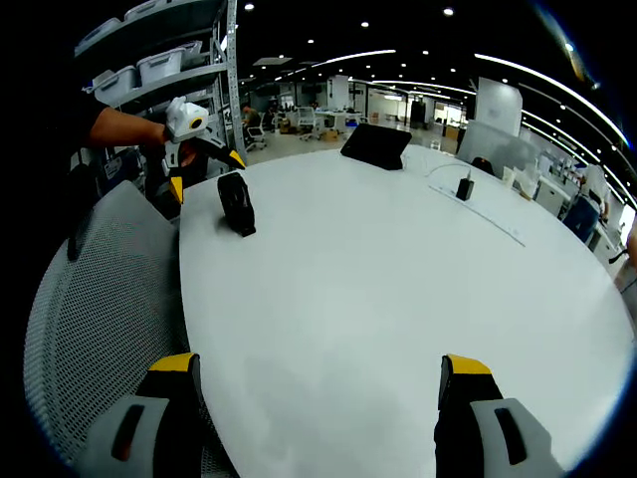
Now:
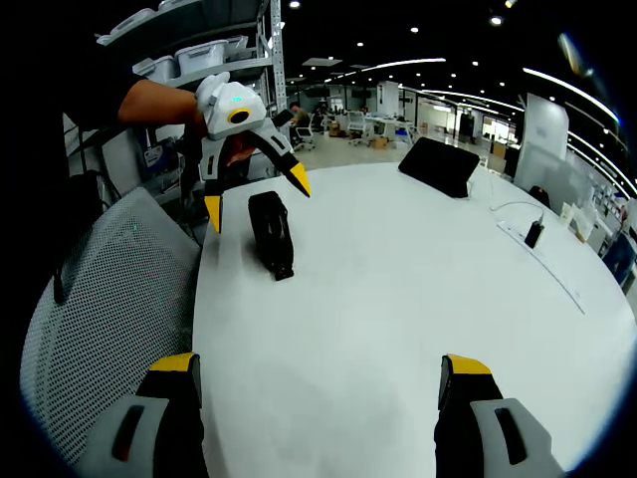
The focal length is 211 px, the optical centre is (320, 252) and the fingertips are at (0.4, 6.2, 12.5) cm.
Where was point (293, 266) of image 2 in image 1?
[255, 226]
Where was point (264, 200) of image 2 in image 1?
[229, 180]
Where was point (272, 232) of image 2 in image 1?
[237, 199]
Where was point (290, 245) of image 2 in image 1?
[251, 210]
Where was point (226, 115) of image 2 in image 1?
[188, 122]
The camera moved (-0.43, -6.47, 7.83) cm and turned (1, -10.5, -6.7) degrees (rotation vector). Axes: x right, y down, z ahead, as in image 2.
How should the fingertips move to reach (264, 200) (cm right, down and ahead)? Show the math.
Match in image 1: (229, 180)
Lens distortion: too large to triangulate
Depth by eye ≈ 27.0 cm
Right of the camera ≈ -7.6 cm
Down from the camera ≈ -7.0 cm
Offset = (right, down, depth) − fingertips = (-7.6, -7.0, 27.0) − (0.4, 6.2, 12.5) = (-8.0, -13.2, 14.5) cm
If I closed now, would that point be between the fingertips? no
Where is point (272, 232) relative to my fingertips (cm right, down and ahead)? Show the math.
Match in image 1: (237, 199)
Lens distortion: too large to triangulate
Depth by eye ≈ 25.3 cm
Right of the camera ≈ -5.9 cm
Down from the camera ≈ -2.5 cm
Offset = (right, down, depth) − fingertips = (-5.9, -2.5, 25.3) − (0.4, 6.2, 12.5) = (-6.3, -8.7, 12.8) cm
If I closed now, would that point be between the fingertips? no
